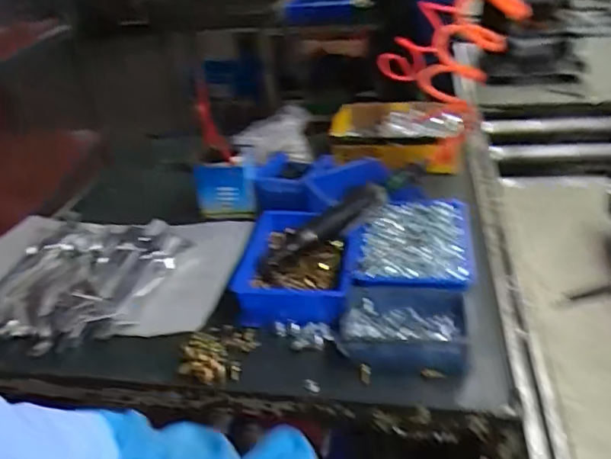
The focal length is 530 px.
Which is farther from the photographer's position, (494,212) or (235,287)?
(494,212)

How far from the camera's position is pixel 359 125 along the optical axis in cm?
121.5

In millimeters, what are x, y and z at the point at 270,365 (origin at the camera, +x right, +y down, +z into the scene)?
(-42, 163, 639)

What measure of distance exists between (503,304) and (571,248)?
0.183 meters

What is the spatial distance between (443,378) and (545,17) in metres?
1.051

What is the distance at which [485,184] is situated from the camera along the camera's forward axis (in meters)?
0.987

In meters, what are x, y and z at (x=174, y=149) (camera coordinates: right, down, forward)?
(-0.316, -0.193, 1.284)

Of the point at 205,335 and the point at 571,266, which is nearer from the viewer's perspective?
the point at 205,335

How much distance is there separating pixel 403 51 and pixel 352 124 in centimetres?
22.1

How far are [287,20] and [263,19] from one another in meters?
0.132

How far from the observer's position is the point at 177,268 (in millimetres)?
819

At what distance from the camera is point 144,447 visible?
375 mm

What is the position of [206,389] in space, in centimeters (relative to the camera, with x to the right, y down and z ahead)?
(-11.3, 18.2, 60.8)

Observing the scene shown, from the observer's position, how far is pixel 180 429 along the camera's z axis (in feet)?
1.338

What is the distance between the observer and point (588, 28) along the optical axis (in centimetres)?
162.7

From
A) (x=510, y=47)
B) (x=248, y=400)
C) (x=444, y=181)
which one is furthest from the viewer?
(x=510, y=47)

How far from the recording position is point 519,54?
1.515 m

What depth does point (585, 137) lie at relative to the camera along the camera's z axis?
118.9 centimetres

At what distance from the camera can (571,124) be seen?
4.095 ft

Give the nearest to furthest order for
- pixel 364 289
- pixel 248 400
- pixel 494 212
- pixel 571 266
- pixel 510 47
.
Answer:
pixel 248 400 < pixel 364 289 < pixel 571 266 < pixel 494 212 < pixel 510 47

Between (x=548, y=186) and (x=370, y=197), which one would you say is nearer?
(x=370, y=197)

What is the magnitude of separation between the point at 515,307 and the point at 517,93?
92.6 cm

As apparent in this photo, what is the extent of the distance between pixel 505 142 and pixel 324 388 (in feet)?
2.892
